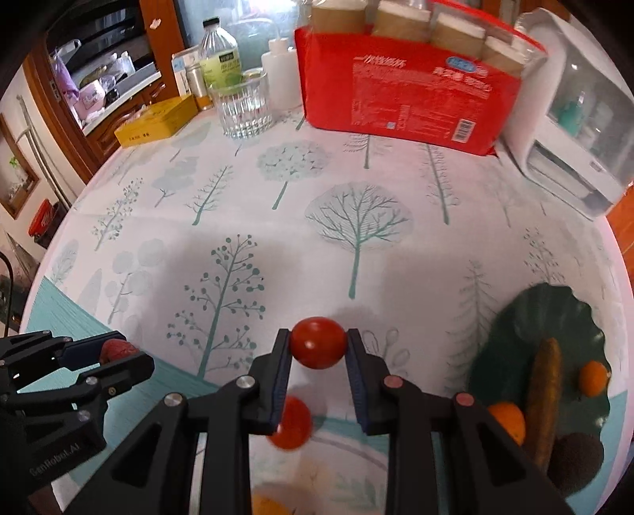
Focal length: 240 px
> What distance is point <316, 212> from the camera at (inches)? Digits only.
8.6
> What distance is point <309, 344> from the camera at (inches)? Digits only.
4.1
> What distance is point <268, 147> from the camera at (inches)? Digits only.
10.9
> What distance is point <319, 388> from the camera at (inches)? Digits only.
5.9
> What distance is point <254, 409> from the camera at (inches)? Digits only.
2.7
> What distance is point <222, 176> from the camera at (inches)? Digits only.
10.0
